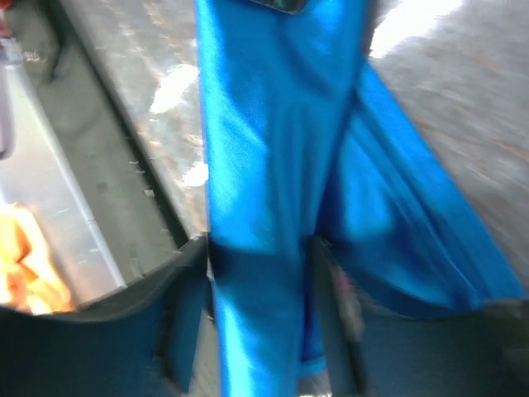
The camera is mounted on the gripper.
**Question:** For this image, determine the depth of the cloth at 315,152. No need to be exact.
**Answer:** 122 millimetres.

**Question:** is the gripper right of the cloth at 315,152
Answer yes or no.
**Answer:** No.

